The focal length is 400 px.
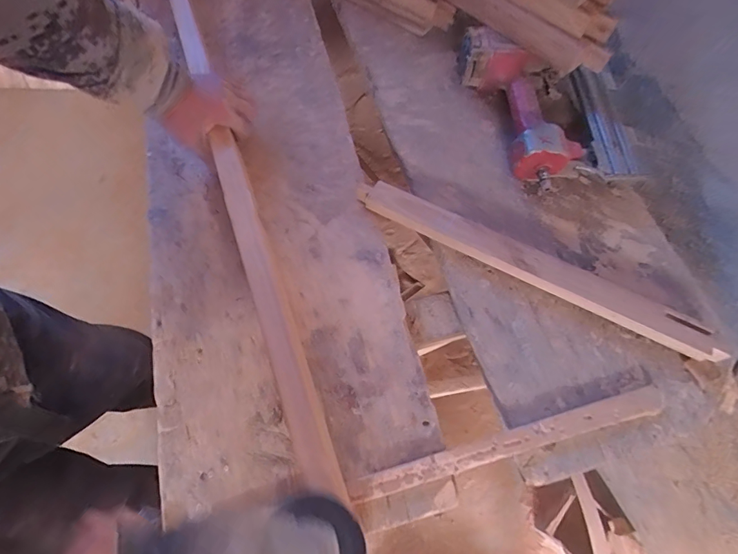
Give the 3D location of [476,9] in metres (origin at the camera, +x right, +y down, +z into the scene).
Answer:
(0.174, -0.432, 0.649)

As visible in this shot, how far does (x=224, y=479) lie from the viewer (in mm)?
420

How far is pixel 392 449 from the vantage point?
432 mm

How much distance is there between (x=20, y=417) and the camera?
42.2cm

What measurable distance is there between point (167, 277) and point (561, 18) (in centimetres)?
65.0

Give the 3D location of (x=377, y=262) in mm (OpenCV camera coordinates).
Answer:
(11, -19, 529)

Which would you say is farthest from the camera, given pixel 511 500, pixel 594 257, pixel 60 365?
pixel 511 500

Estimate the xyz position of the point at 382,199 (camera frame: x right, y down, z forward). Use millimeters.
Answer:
(19, -106, 550)

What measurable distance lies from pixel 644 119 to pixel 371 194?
0.468 m

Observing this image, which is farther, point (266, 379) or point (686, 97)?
point (686, 97)

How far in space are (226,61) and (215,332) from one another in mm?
504

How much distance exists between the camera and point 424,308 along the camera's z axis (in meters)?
0.545

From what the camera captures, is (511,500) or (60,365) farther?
(511,500)

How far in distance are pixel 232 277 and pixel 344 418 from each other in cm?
22.3

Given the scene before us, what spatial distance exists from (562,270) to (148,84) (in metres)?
0.536

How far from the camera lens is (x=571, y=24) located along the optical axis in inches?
21.97

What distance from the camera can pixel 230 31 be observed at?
0.743 meters

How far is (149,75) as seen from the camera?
0.447m

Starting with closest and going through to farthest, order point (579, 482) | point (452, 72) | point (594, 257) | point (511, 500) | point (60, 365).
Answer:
1. point (594, 257)
2. point (60, 365)
3. point (452, 72)
4. point (579, 482)
5. point (511, 500)

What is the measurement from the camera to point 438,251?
0.545m

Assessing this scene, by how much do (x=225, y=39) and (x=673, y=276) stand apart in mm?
814

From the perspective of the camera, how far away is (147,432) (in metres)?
1.108

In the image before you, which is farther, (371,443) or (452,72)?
(452,72)
